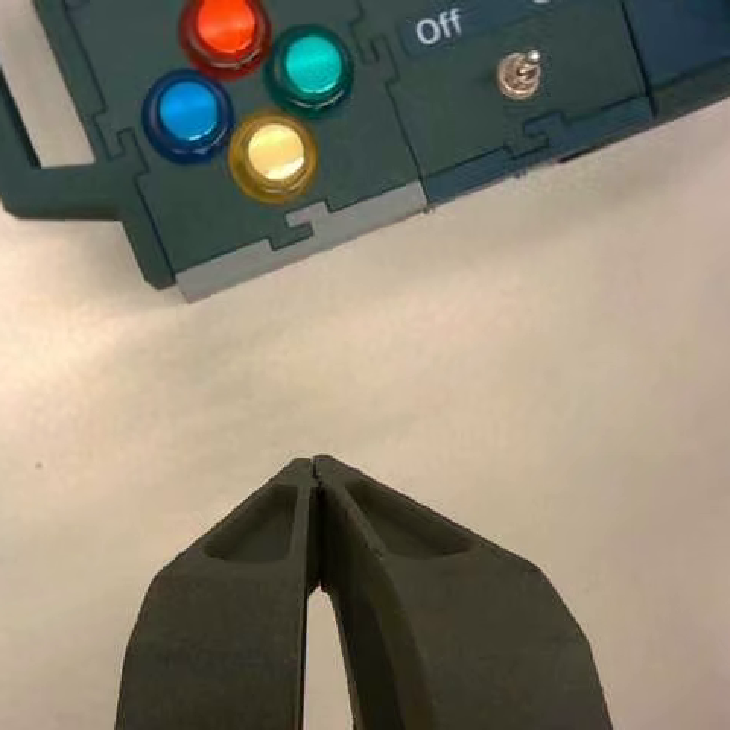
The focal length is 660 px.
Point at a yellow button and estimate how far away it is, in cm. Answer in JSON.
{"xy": [274, 151], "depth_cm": 24.0}
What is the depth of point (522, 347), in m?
0.355
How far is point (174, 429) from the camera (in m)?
0.335
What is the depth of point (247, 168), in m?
0.241
